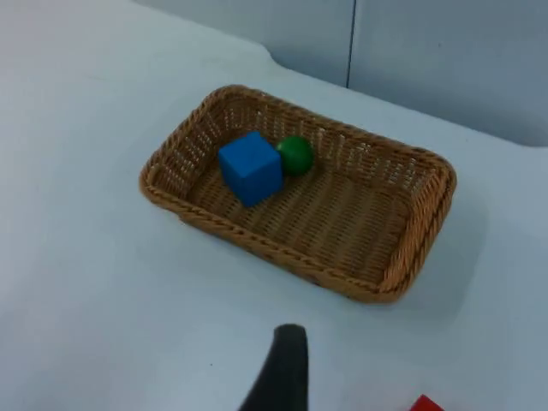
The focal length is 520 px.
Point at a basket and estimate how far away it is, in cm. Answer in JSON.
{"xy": [282, 248], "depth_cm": 48.3}
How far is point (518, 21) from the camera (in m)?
0.552
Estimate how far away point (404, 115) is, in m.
0.669
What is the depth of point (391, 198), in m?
0.581
